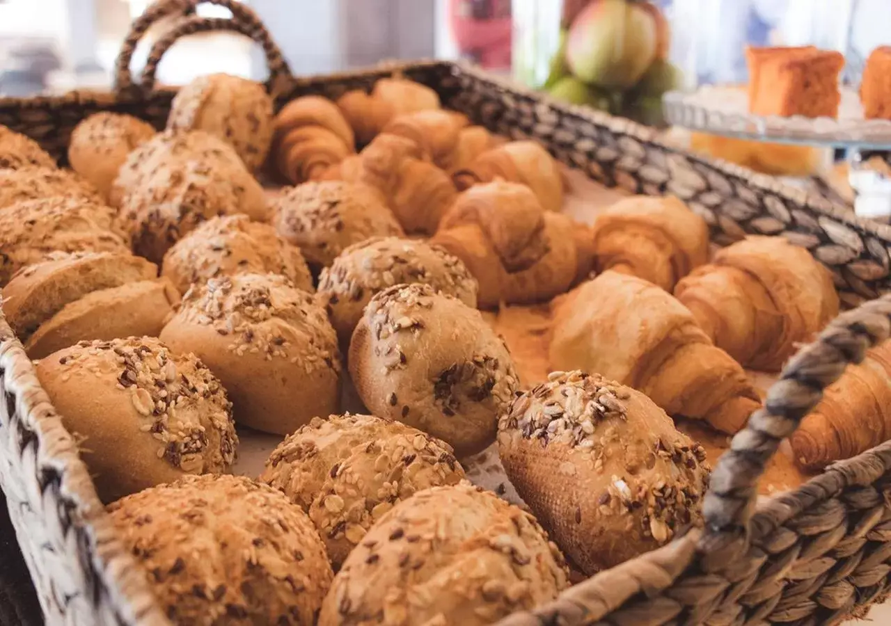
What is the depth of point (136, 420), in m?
0.376
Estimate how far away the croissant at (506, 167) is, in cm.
70.1
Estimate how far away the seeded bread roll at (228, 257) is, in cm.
50.4
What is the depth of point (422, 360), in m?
0.419
